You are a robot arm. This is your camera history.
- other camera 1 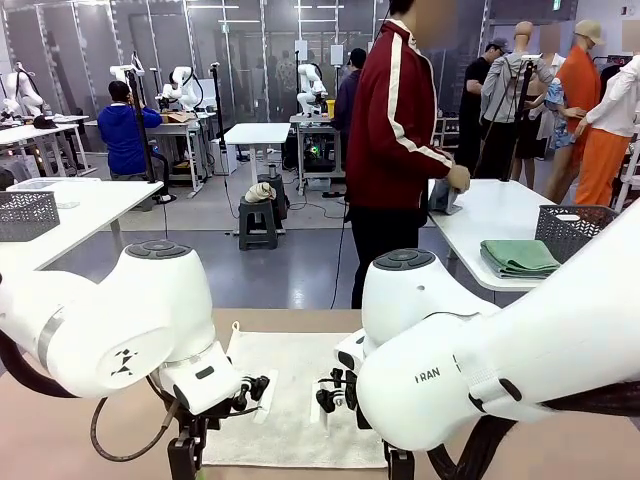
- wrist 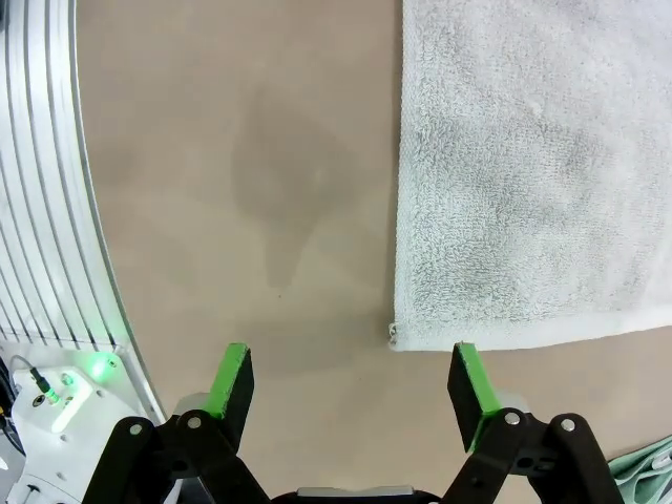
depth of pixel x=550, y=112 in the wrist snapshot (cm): 13.4
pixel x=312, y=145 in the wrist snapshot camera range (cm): 14.2
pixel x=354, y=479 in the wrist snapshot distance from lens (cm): 24.2
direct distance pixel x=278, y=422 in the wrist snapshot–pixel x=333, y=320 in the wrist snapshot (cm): 8.3
